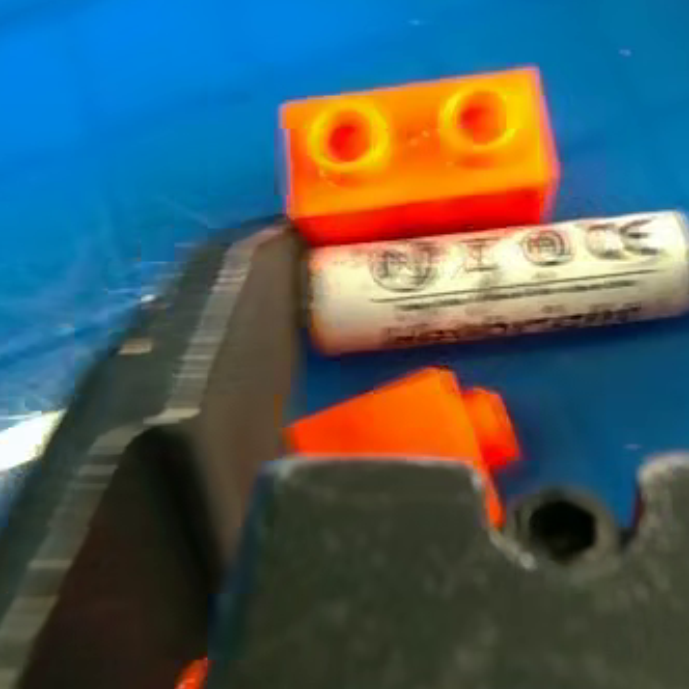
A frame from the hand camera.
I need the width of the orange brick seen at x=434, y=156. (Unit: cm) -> Something like 1.9 cm.
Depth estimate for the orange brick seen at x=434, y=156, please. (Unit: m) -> Roughly 0.100 m from the viewpoint.
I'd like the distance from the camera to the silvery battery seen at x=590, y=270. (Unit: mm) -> Somewhere near 102 mm.
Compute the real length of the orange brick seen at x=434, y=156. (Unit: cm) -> I'd guess 3.3 cm.
